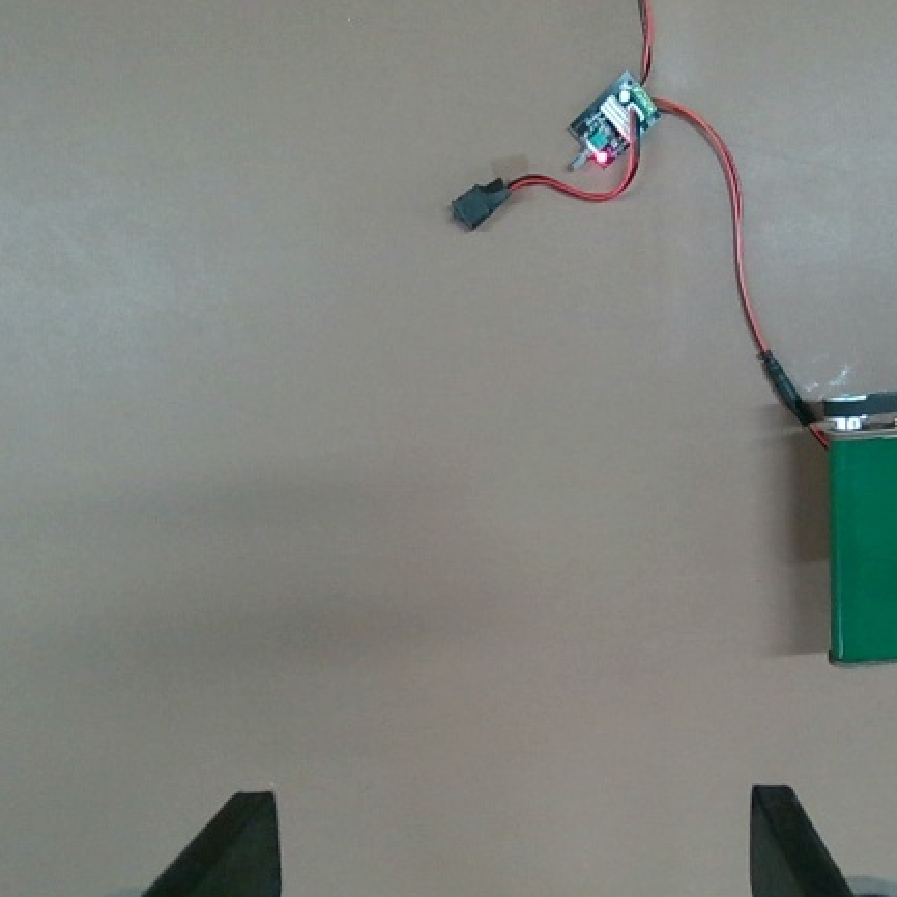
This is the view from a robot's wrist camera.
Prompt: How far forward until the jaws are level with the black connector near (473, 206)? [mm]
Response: Around 378 millimeters

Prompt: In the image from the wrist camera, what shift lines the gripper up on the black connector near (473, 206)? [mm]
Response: 53 millimeters to the left, 224 millimeters up

